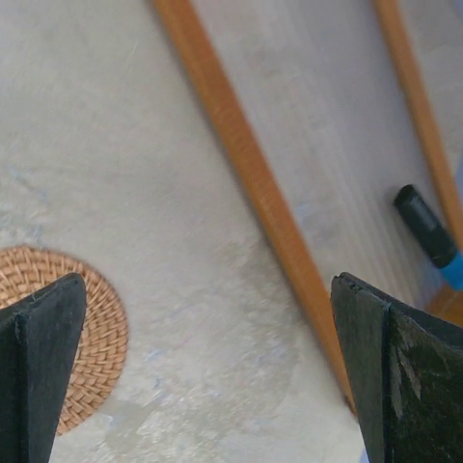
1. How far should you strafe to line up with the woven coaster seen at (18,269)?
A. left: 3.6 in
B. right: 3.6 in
A.
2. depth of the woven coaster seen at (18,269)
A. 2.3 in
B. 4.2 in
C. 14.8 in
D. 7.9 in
D.
